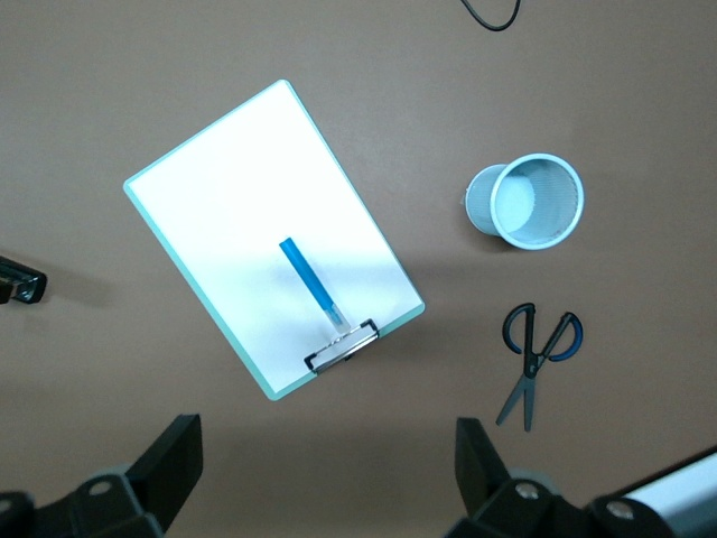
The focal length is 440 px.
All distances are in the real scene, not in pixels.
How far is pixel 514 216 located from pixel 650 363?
260mm

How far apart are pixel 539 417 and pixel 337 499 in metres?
0.276

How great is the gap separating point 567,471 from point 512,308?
23.1cm

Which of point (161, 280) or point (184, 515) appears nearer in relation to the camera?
point (161, 280)

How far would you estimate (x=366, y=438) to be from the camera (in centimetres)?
54.1

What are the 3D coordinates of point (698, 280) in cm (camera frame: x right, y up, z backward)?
(41.1, -1.2, -52.4)

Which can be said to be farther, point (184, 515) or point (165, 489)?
point (184, 515)

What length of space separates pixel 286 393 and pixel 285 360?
0.043m

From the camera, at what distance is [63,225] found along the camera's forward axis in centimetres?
49.4

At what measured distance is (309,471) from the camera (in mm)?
545

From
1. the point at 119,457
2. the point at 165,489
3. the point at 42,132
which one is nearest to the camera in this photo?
the point at 165,489

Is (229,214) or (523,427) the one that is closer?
(229,214)

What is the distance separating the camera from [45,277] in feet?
1.636

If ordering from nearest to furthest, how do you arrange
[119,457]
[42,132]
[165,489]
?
[165,489], [42,132], [119,457]

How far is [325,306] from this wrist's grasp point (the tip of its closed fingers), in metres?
0.341

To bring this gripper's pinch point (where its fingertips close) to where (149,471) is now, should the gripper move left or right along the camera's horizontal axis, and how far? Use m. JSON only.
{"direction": "left", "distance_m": 0.045}

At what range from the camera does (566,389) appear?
21.21 inches

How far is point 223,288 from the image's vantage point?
20.00 inches

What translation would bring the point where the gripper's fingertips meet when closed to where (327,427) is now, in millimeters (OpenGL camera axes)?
(-31, -135, -374)

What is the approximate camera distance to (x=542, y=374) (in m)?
0.535

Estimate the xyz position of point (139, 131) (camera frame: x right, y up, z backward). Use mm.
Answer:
(-249, 156, -483)

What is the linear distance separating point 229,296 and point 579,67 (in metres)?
0.479

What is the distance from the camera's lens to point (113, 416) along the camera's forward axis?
52.8 centimetres

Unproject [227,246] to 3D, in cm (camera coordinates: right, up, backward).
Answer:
(-15.4, 2.9, -50.1)

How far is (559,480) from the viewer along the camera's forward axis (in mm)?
556

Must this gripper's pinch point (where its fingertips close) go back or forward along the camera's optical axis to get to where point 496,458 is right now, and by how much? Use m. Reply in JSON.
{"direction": "back", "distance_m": 0.044}

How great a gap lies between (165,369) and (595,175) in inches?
22.06
